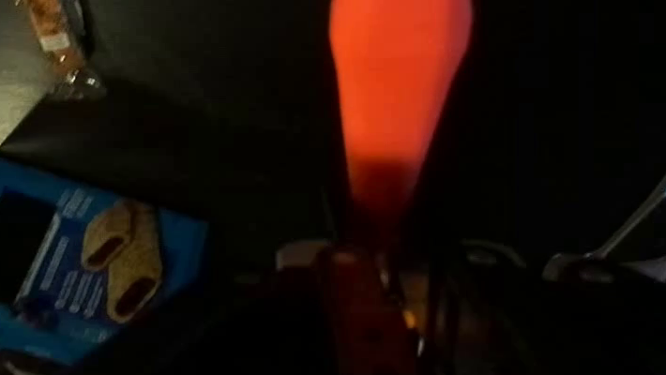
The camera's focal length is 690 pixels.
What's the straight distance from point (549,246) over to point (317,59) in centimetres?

28.2 cm

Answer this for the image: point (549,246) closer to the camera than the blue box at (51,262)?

no

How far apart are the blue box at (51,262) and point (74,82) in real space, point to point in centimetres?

14.4 cm

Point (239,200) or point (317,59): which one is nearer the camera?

point (317,59)

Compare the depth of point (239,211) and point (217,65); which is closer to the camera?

point (217,65)

